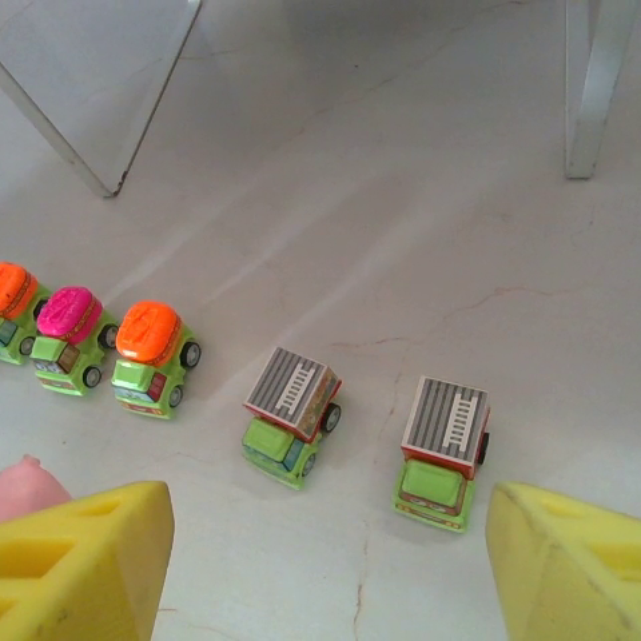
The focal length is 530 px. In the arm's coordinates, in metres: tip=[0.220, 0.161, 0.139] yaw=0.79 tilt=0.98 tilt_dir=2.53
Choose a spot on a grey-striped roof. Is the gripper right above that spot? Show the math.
Grey-striped roof: pixel (449, 410)
Going straight down, the gripper lands at: (408, 559)
Offset right in the image ≈ 0.021 m
Offset up in the image ≈ 0.047 m
Image right, in the arm's axes = (cos(yaw), sin(yaw)) = (cos(0.79), sin(0.79)) = (0.704, 0.710)
Image up, in the arm's axes = (-sin(yaw), cos(yaw)) = (-0.710, 0.704)
Move = offset right × image right + offset up × image up = 0.021 × (0.704, 0.710) + 0.047 × (-0.710, 0.704) = (-0.019, 0.048) m
Goal = tip + move = (0.220, 0.161) + (-0.019, 0.048) = (0.201, 0.209) m
Distance to move = √((-0.019)² + 0.048²) = 0.052 m
Lined up (within 0.02 m)? 0.052 ≥ 0.02, so no
